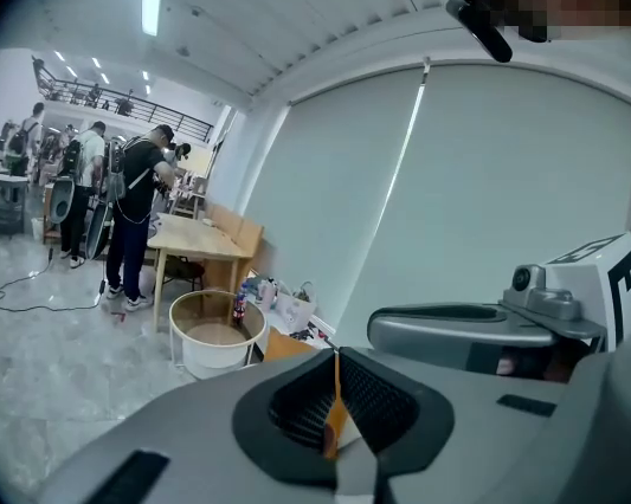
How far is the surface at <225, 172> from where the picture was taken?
~2.48 meters
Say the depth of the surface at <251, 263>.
~1.52 meters
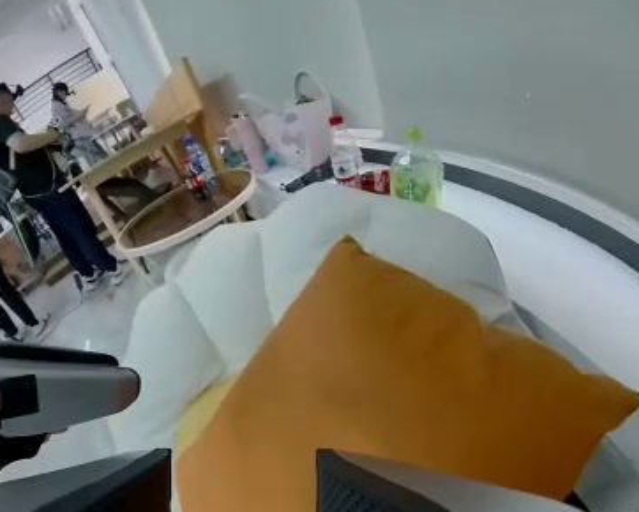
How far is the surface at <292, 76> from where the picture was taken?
~1.00 meters
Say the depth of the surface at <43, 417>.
~0.06 meters
